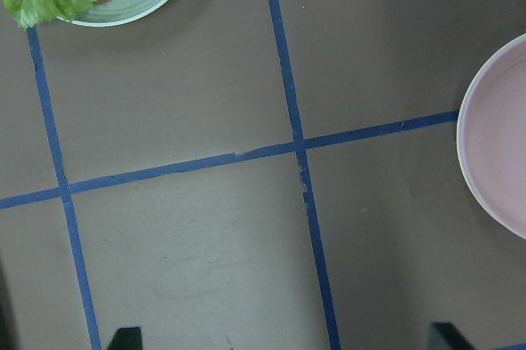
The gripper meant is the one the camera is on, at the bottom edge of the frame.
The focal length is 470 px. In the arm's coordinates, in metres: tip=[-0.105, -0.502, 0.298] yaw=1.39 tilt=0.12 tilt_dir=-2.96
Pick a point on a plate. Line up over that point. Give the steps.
Plate: at (511, 111)
Going straight down, the gripper lands at: (274, 224)
Offset right in the picture ≈ 0.226 m
Offset up in the picture ≈ 0.106 m
Picture right, in the arm's axes = (cos(yaw), sin(yaw)) = (cos(1.39), sin(1.39)) = (0.180, 0.984)
Picture up, in the arm's axes = (-sin(yaw), cos(yaw)) = (-0.984, 0.180)
Move = offset right × picture right + offset up × picture up = 0.226 × (0.180, 0.984) + 0.106 × (-0.984, 0.180) = (-0.064, 0.241) m
Goal = tip + move = (-0.105, -0.502) + (-0.064, 0.241) = (-0.169, -0.261) m
Length of the move = √((-0.064)² + 0.241²) = 0.249 m
Lined up to begin with (within 0.02 m)? 0.249 ≥ 0.02, so no
